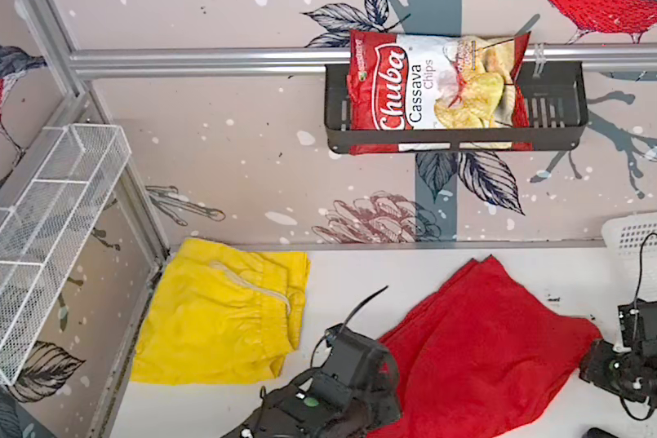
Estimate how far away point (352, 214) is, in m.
1.244
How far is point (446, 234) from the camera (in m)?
1.275
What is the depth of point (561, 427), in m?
0.983
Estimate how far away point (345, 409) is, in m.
0.668
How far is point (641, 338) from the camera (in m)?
0.788
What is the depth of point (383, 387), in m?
0.788
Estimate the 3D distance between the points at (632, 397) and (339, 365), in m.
0.473
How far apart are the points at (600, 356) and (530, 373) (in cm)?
12.3
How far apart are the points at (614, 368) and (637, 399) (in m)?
0.077
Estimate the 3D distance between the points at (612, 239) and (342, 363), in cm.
67.0
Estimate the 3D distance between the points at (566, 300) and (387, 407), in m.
0.515
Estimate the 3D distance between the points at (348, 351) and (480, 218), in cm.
66.2
